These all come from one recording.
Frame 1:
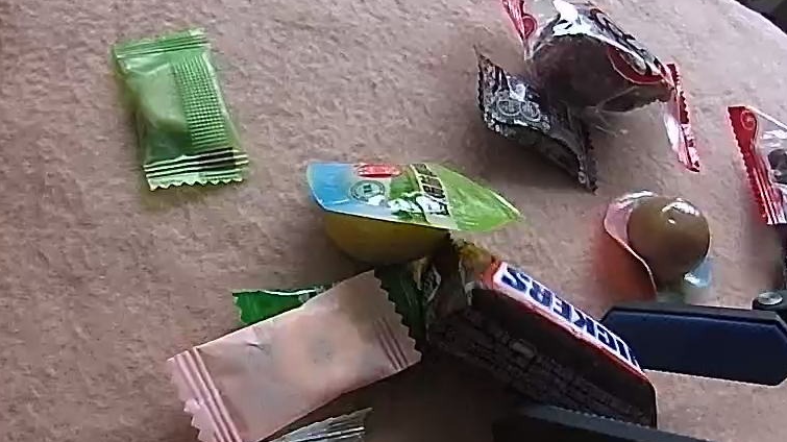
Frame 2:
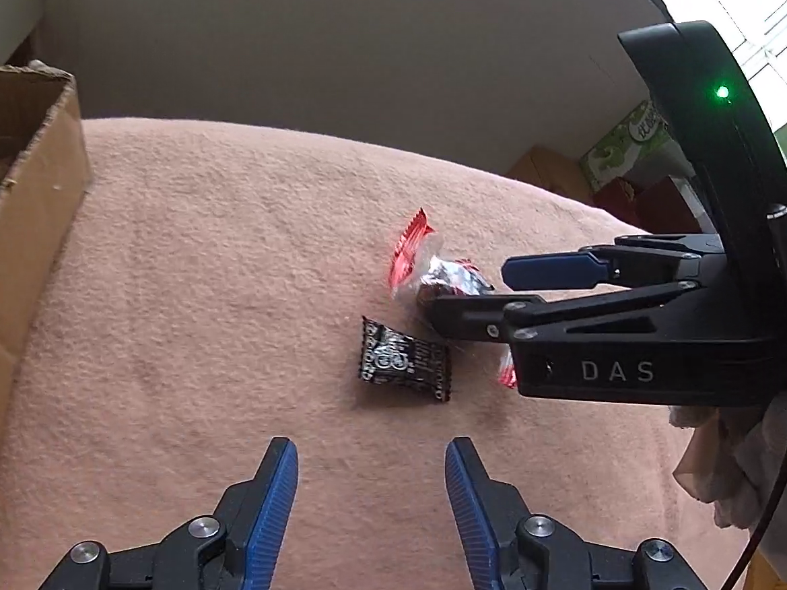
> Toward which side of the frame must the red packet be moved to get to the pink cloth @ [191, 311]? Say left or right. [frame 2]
left
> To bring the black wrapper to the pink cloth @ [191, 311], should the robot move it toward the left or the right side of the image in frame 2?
left
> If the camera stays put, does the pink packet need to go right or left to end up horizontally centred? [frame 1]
right
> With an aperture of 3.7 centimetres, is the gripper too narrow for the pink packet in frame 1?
no
